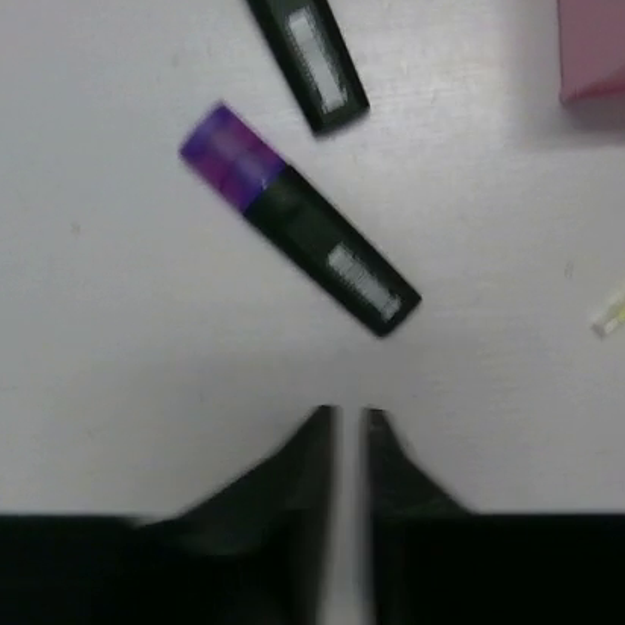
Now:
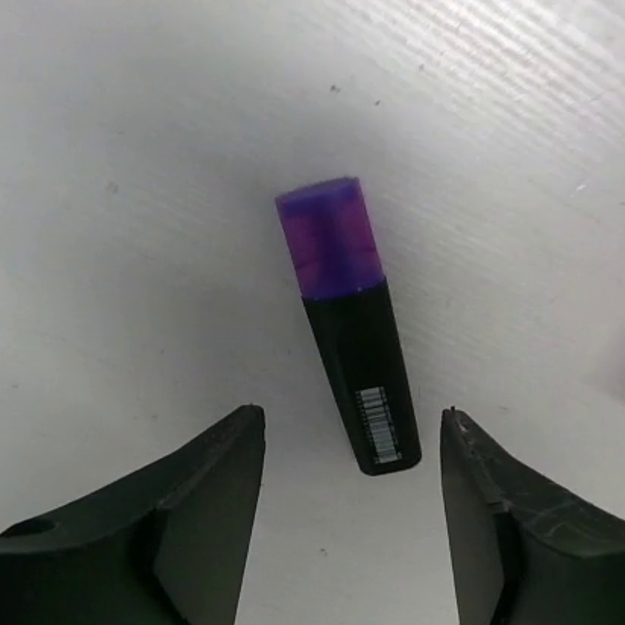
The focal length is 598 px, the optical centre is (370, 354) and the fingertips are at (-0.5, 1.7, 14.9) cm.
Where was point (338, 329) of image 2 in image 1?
[283, 224]
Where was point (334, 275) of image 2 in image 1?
[241, 183]
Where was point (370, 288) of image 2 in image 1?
[274, 176]
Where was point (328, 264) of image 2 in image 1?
[233, 178]
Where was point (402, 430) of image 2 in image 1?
[384, 273]
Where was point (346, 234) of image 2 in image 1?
[228, 146]
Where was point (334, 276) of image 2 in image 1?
[241, 184]
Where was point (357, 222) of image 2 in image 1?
[237, 131]
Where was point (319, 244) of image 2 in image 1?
[220, 167]
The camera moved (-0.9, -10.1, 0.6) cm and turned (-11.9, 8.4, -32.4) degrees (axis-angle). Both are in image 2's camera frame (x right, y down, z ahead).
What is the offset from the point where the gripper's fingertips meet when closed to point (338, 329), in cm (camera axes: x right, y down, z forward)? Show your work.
Same point in image 1: (283, 224)
Lens distortion: small
Corrected for the turn = (283, 224) rotated by (11.9, -8.4, 32.4) degrees = (315, 32)
Shift in y = 32 − 329 = -297 px
Pixels from centre = 32 − 354 = -322 px
Depth = (focal length × move down − pixels from centre × move ahead) / shift = (598 × (-10.1) − (-322) × 0.6) / (-297) = (-6039.8 − (-193.2)) / (-297) = -5846.6 / (-297) = 19.7 cm
Right of the camera = (x − centre x) × depth / focal length = (338 − 370) × 19.7 / 598 = -1.1 cm
Down from the camera = (y − centre y) × depth / focal length = (329 − 354) × 19.7 / 598 = -0.8 cm
From the fingertips = (right, down, depth) − fingertips = (-1.1, -0.8, 19.7) − (-0.5, 1.7, 14.9) = (-0.6, -2.5, 4.8) cm
Would the fingertips close on that exact spot? no
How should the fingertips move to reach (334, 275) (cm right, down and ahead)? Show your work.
Same point in image 1: (241, 183)
Lens distortion: small
Corrected for the turn = (241, 183) rotated by (11.9, -8.4, 32.4) degrees = (299, -40)
Shift in y = -40 − 275 = -315 px
Pixels from centre = -40 − 354 = -394 px
Depth = (focal length × move down − pixels from centre × move ahead) / shift = (598 × (-10.1) − (-394) × 0.6) / (-315) = (-6039.8 − (-236.4)) / (-315) = -5803.4 / (-315) = 18.4 cm
Right of the camera = (x − centre x) × depth / focal length = (334 − 370) × 18.4 / 598 = -1.1 cm
Down from the camera = (y − centre y) × depth / focal length = (275 − 354) × 18.4 / 598 = -2.4 cm
From the fingertips = (right, down, depth) − fingertips = (-1.1, -2.4, 18.4) − (-0.5, 1.7, 14.9) = (-0.6, -4.1, 3.5) cm
Would the fingertips close on that exact spot? no
